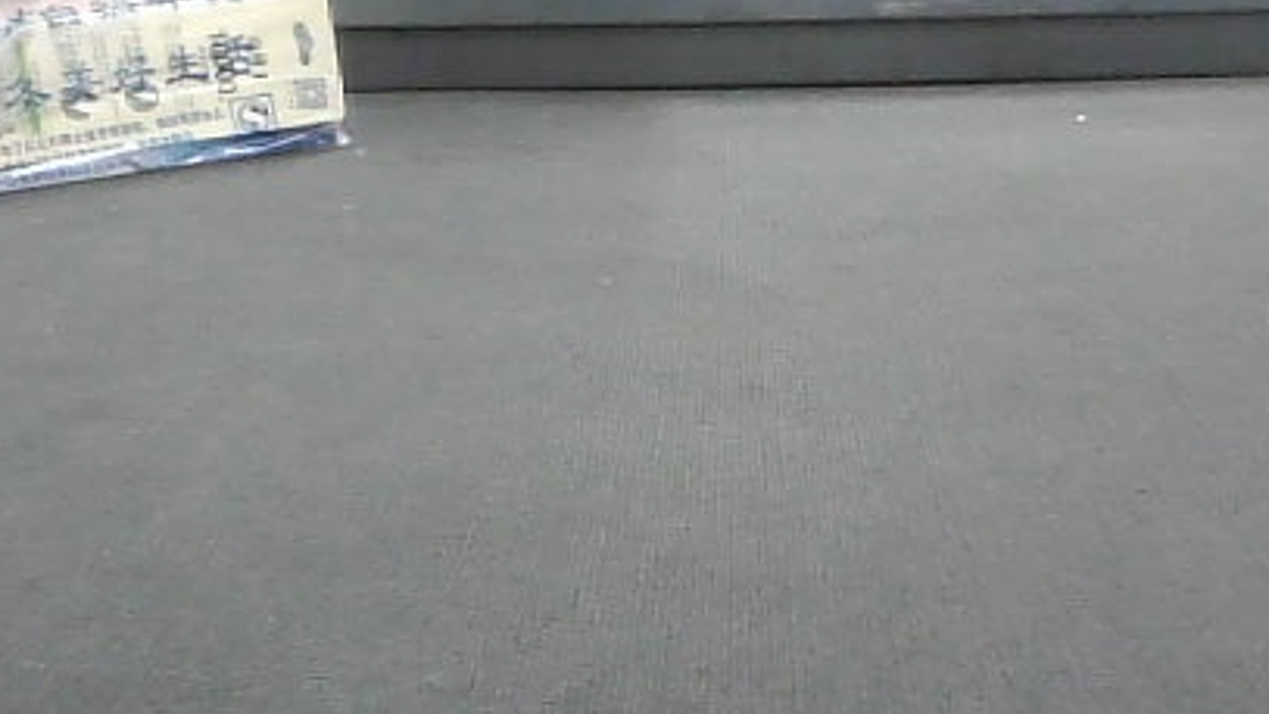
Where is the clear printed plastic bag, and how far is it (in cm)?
(20, 14), 76.6 cm
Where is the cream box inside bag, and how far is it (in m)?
(82, 91), 0.794 m
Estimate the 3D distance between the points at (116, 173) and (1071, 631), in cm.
63.5
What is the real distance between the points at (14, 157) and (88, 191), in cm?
3.9
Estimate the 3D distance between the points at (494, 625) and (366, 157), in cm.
52.1
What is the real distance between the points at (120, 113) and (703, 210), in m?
0.322
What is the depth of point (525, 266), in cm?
65.8
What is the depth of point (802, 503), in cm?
44.2
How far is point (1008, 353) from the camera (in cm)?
55.0
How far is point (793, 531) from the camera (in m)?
0.425
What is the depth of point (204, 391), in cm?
52.5
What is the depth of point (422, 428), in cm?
49.7
